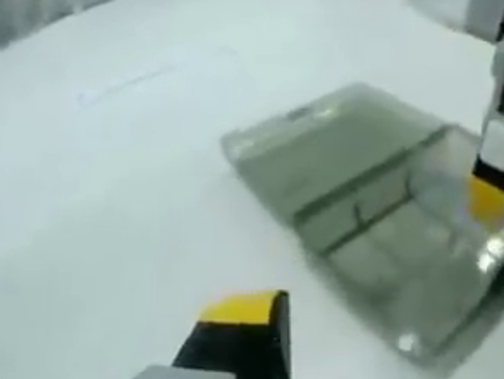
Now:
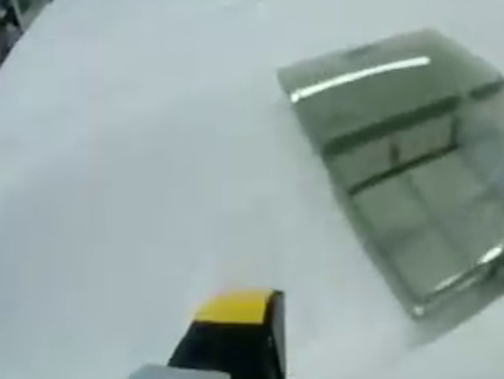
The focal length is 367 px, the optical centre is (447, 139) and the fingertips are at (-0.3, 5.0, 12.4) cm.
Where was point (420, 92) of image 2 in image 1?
[372, 148]
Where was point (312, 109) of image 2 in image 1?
[266, 177]
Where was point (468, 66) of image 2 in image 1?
[408, 117]
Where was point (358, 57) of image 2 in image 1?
[298, 120]
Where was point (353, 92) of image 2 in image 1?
[304, 155]
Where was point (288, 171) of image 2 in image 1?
[252, 240]
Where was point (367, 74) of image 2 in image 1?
[311, 136]
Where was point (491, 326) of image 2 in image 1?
[488, 360]
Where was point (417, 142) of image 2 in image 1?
[375, 197]
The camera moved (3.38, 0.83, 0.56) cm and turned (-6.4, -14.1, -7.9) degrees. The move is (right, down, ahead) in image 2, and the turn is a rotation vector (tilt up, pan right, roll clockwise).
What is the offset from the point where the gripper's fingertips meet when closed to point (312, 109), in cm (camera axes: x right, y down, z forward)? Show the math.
Same point in image 1: (266, 177)
Lens distortion: too large to triangulate
Depth ~ 27.7 cm
Right of the camera ~ -10.7 cm
Down from the camera ~ -2.4 cm
Offset = (right, down, depth) - fingertips = (-10.7, -2.4, 27.7) - (-0.3, 5.0, 12.4) = (-10.4, -7.4, 15.3) cm
Between the fingers? no
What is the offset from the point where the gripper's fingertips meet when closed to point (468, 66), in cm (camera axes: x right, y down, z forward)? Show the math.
Same point in image 1: (408, 117)
Lens distortion: small
Without the rotation = (408, 117) rotated by (6.4, 14.1, 7.9) degrees = (505, 76)
Shift in x = 505 - 468 = 37 px
Pixels from centre = 505 - 447 = 58 px
Depth = (focal length * move right - pixels from centre * move ahead) / shift = (367 * 3.38 - 58 * 0.56) / 37 = (1240.46 - 32.48) / 37 = 1207.98 / 37 = 32.6 cm
Right of the camera = (x - centre x) * depth / focal length = (468 - 447) * 32.6 / 367 = 1.9 cm
Down from the camera = (y - centre y) * depth / focal length = (66 - 139) * 32.6 / 367 = -6.5 cm
Offset = (right, down, depth) - fingertips = (1.9, -6.5, 32.6) - (-0.3, 5.0, 12.4) = (2.2, -11.5, 20.2) cm
Between the fingers? no
